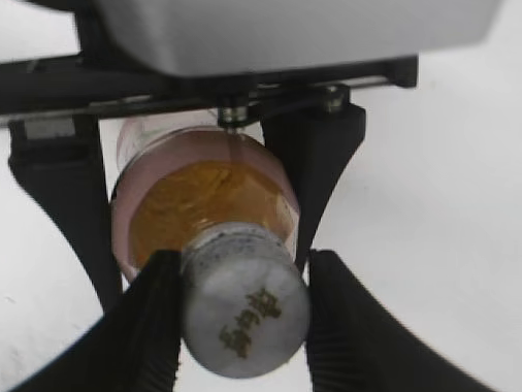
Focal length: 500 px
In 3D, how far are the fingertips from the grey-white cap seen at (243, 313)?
2.0cm
